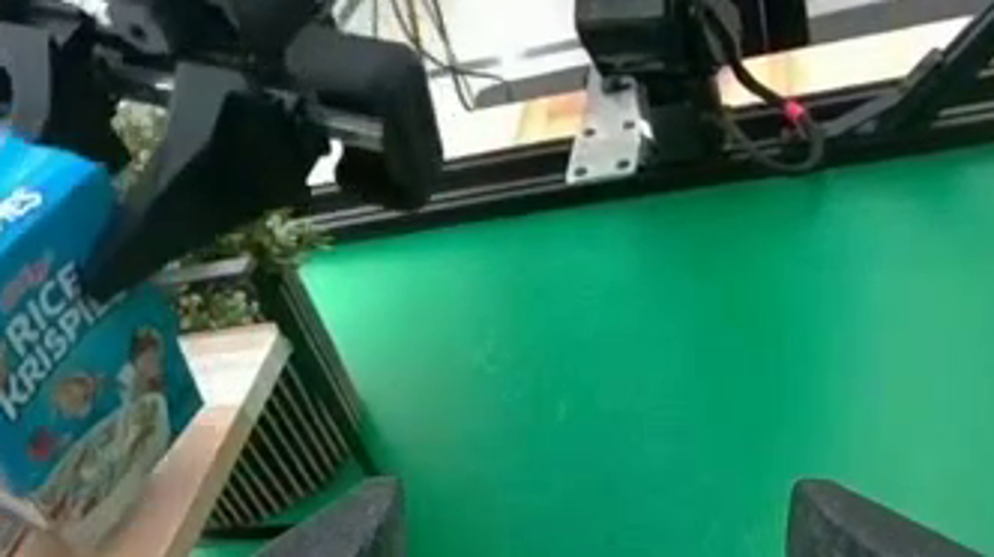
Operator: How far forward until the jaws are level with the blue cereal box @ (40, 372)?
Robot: 167 mm forward.
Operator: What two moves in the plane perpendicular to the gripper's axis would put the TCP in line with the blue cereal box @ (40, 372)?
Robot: It's 149 mm to the left and 47 mm down.
